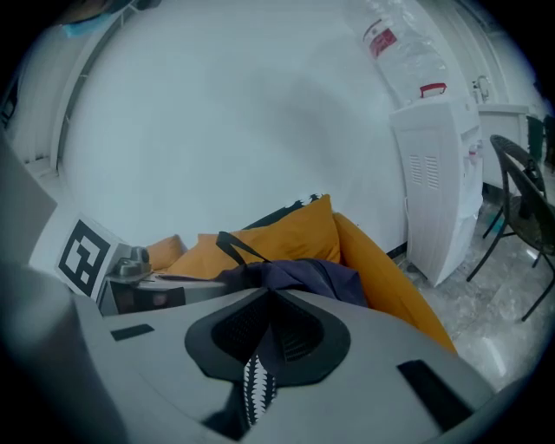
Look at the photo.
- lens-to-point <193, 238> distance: 67.3 cm
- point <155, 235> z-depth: 68.5 cm
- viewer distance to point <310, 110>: 40.9 cm
